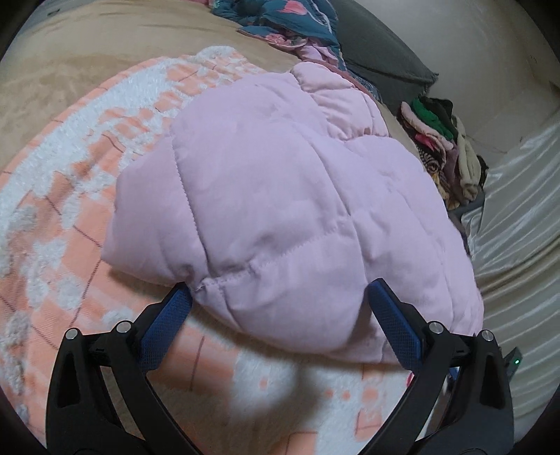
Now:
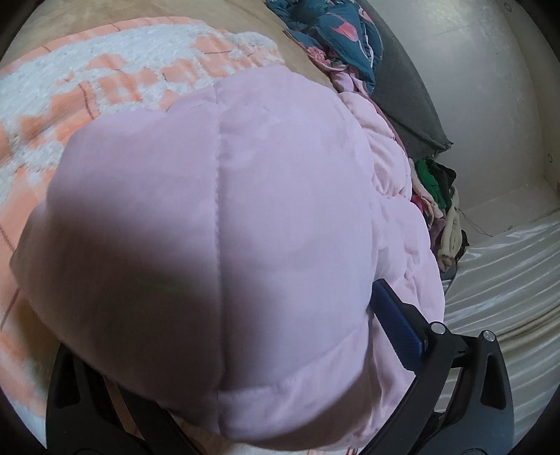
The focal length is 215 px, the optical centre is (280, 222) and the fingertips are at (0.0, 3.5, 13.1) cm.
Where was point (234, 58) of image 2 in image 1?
[203, 76]
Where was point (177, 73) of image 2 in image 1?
[165, 103]
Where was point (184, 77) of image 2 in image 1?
[171, 104]
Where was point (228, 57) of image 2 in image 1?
[197, 76]
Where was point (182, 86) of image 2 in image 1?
[173, 111]
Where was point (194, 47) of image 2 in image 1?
[168, 79]
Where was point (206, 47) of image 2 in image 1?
[177, 75]
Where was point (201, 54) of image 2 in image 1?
[176, 83]
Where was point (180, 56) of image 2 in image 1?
[161, 90]
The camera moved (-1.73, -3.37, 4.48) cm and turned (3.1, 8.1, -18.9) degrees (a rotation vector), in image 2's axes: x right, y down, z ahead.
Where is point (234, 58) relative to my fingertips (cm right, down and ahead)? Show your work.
Same point in image 1: (203, 76)
Lens distortion: too large to triangulate
Depth by eye ≈ 20.9 cm
Right of the camera ≈ -5.7 cm
Down from the camera ≈ -20.6 cm
From the fingertips = (right, down, depth) − fingertips = (-5.7, -20.6, 20.9) − (0.0, 3.5, 13.1) = (-5.7, -24.1, 7.8) cm
Is that point where the fingertips would close? no
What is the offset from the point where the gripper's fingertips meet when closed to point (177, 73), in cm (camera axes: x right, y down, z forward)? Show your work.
Same point in image 1: (165, 103)
Lens distortion: too large to triangulate
Depth by eye ≈ 13.9 cm
Right of the camera ≈ -9.0 cm
Down from the camera ≈ -13.1 cm
From the fingertips = (right, down, depth) − fingertips = (-9.0, -13.1, 13.9) − (0.0, 3.5, 13.1) = (-9.0, -16.6, 0.8) cm
Is that point where the fingertips would close? no
